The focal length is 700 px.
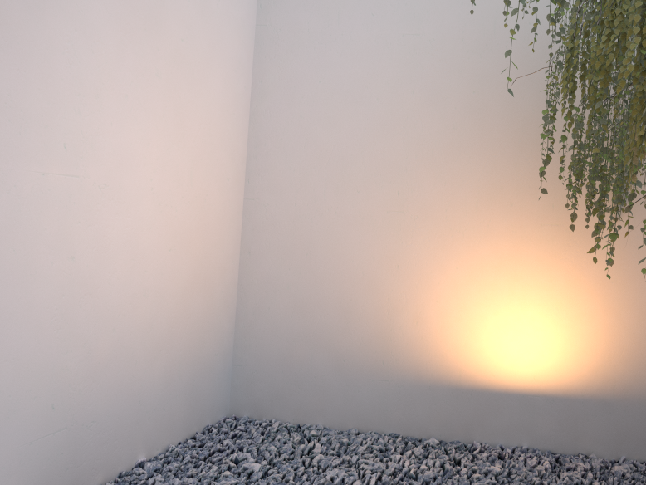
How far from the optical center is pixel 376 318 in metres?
3.64

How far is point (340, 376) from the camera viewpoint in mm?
3699

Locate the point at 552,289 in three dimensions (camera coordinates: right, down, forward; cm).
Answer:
(113, 23, 334)

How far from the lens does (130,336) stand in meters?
3.03

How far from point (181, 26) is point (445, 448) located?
2.26 meters

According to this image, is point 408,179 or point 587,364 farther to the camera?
point 408,179

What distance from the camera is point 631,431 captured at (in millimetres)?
3206

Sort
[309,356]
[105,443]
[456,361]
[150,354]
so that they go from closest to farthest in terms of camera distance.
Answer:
[105,443], [150,354], [456,361], [309,356]

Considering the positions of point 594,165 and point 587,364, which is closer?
point 594,165

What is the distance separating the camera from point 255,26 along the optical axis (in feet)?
12.6

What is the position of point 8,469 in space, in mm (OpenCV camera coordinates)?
(-957, 727, 2464)

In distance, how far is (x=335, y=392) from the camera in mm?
3708

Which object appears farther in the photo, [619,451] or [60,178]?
[619,451]

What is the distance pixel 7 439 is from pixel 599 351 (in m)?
2.46

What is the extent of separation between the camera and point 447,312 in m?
3.51

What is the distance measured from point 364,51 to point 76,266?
1.75 metres

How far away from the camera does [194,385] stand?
139 inches

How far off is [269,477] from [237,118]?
178cm

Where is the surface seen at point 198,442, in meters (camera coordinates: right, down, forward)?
(-0.56, 0.94, 3.44)

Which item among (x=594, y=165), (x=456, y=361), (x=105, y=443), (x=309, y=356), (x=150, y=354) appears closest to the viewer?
(x=594, y=165)

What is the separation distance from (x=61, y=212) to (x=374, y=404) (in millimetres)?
1779

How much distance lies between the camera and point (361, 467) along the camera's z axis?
3064mm

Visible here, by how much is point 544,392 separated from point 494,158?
1.22 meters
